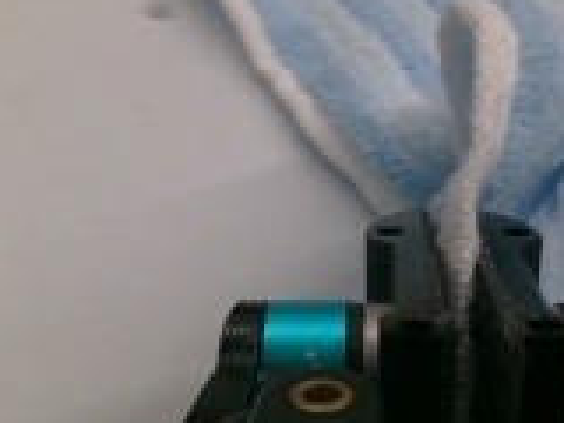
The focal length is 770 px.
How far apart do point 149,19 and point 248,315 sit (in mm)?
103

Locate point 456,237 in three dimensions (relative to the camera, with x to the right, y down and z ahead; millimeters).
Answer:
(21, 3, 91)

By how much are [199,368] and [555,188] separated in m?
0.065

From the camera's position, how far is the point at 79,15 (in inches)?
6.64

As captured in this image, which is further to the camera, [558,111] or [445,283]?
[558,111]

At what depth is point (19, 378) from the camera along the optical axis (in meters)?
0.117

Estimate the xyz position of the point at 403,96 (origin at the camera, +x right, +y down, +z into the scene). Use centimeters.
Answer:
(2.4, -2.2, 14.5)

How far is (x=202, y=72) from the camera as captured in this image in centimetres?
16.0

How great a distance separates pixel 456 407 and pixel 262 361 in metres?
0.023

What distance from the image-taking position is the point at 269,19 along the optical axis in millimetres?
167

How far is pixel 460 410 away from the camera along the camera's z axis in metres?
0.084

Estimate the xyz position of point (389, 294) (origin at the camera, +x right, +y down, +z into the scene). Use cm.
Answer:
(1.4, 1.0, 9.4)

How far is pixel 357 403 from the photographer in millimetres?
67

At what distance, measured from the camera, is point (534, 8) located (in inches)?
4.45

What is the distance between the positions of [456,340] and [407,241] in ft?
0.047

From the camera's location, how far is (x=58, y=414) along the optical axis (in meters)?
0.114

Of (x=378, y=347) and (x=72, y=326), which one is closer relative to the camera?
(x=378, y=347)

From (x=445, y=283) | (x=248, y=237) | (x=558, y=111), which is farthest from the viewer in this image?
(x=248, y=237)

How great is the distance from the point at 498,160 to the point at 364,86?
1.89 inches

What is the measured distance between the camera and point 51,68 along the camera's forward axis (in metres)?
0.158

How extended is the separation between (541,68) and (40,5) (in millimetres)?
110

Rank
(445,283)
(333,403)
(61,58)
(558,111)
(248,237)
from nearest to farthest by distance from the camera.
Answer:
(333,403) → (445,283) → (558,111) → (248,237) → (61,58)

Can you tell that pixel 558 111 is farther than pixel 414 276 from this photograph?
Yes
